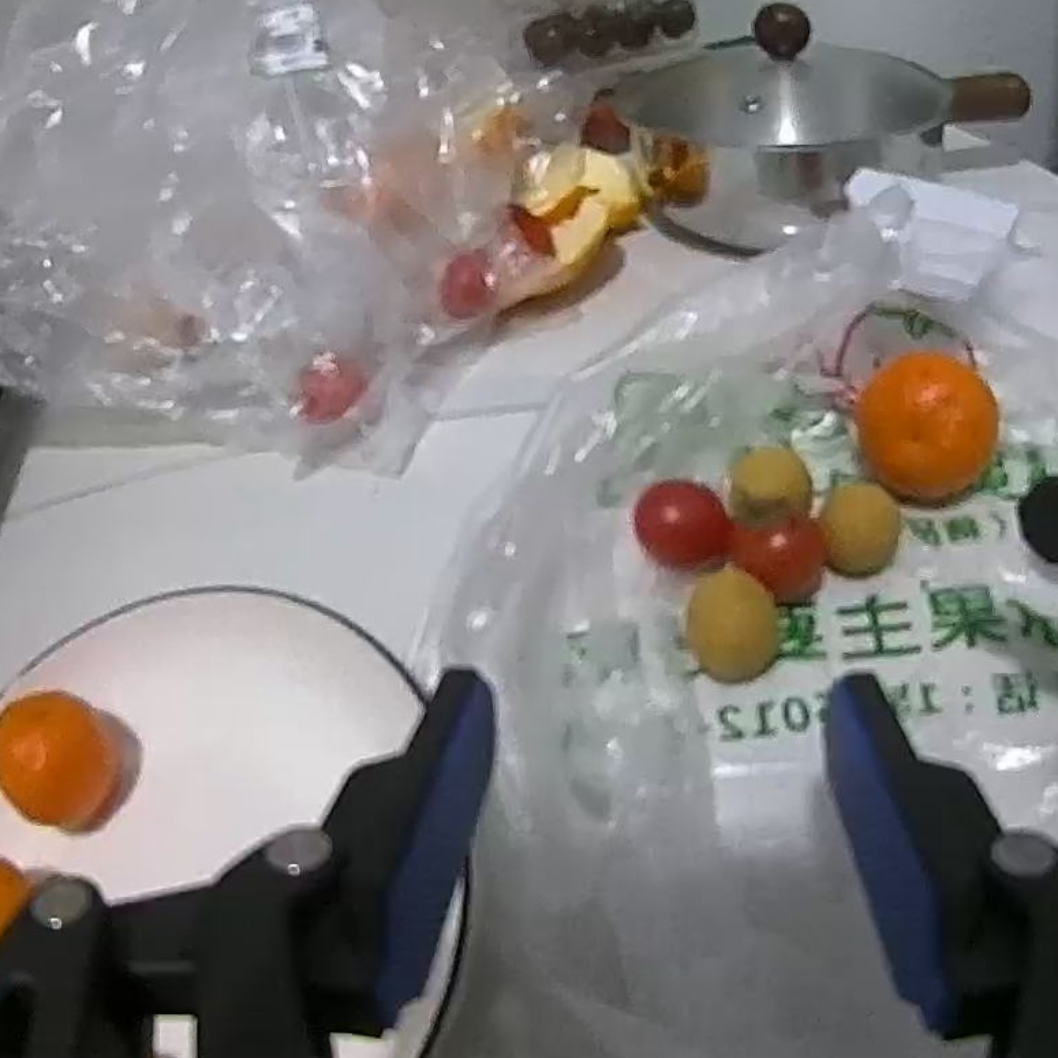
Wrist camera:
- larger camera distance the red fruit at [684, 530] or the plastic bag at [692, 1035]: red fruit
- Euclidean the white plate at [251, 702]–the plastic bag at [692, 1035] (inches): 5.7
- the red fruit at [684, 530] grip opening (inches): 1.1
